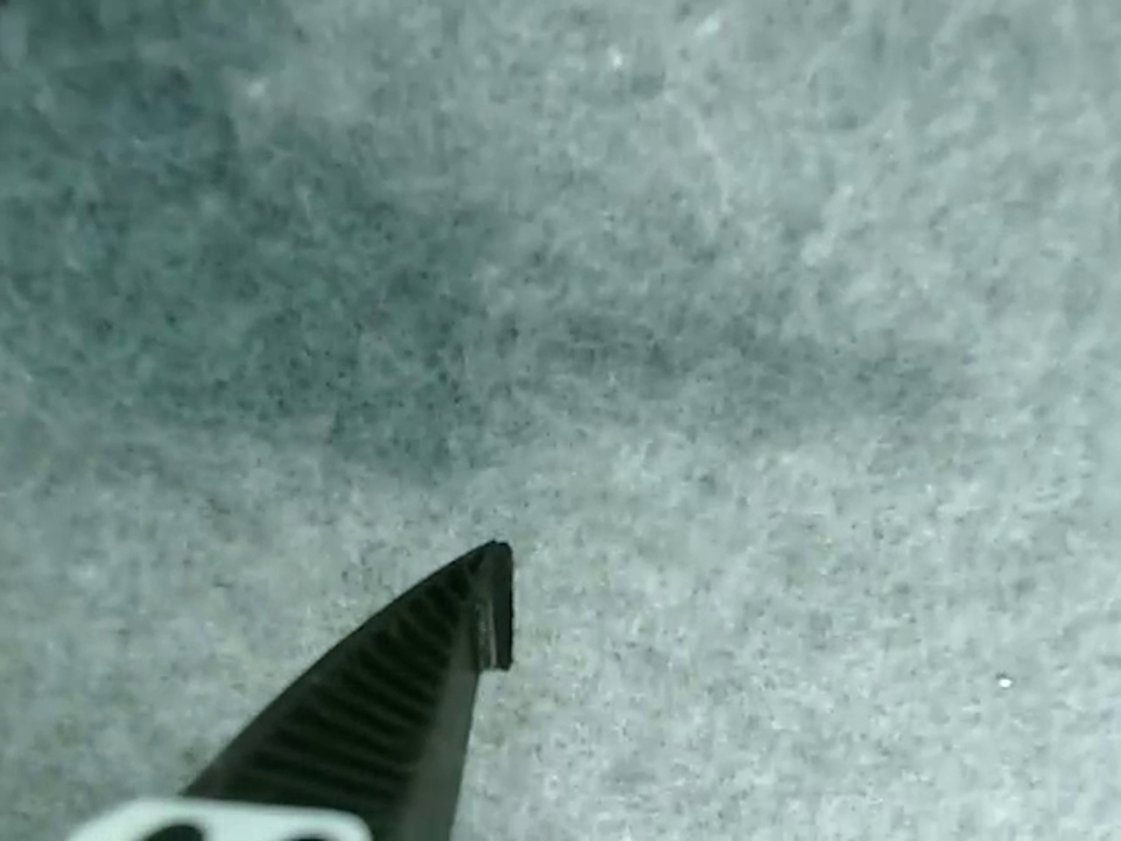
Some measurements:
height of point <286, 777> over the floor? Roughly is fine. about 60 mm
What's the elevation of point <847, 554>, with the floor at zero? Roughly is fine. about 0 mm
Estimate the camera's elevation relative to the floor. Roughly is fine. about 127 mm
